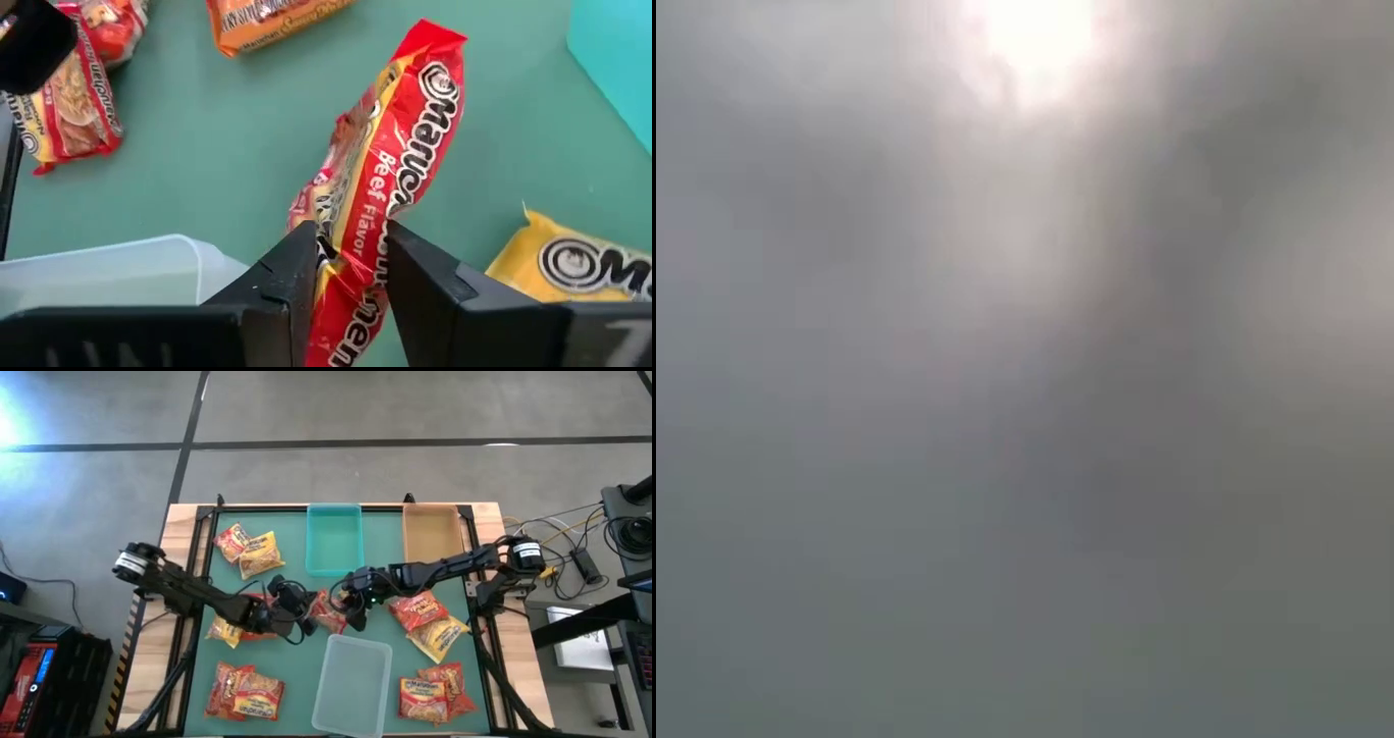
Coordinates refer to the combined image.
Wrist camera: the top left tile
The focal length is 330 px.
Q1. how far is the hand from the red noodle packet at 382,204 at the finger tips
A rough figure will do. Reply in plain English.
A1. The red noodle packet at 382,204 is 0.02 m away.

